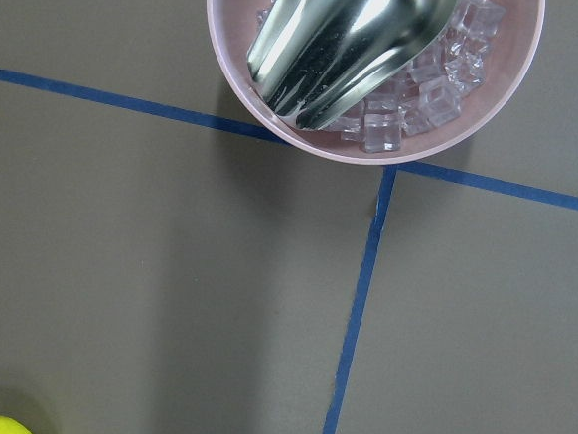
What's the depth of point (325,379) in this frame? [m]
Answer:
roughly 0.373 meters
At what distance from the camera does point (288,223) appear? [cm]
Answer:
roughly 37.3 centimeters
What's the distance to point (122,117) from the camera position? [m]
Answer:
roughly 0.380 meters
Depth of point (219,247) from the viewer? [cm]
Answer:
roughly 37.7 centimeters
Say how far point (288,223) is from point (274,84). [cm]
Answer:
roughly 11.6 centimeters
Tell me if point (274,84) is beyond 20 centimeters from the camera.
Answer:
yes
